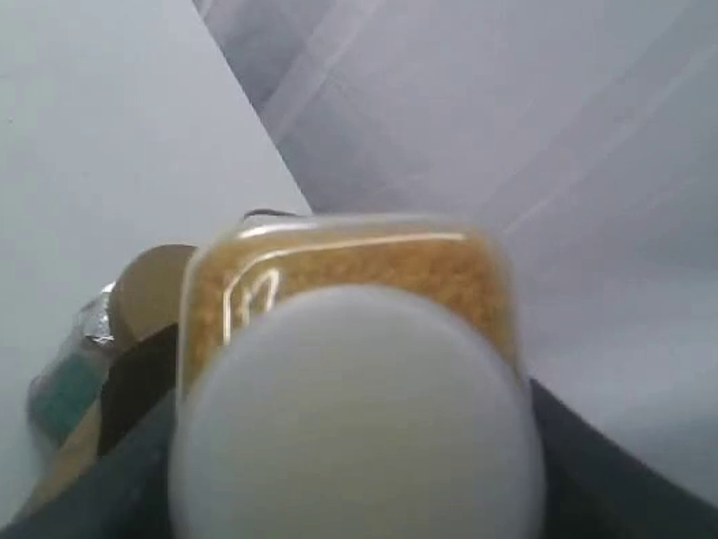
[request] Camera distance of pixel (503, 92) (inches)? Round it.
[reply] 28 inches
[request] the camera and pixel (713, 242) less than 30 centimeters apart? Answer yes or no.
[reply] no
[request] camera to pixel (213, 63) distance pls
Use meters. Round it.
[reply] 0.85 meters
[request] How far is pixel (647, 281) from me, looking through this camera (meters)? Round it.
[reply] 0.65 meters
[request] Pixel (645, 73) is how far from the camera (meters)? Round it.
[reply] 0.61 meters
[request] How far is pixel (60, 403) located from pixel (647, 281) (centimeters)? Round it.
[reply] 52 centimeters
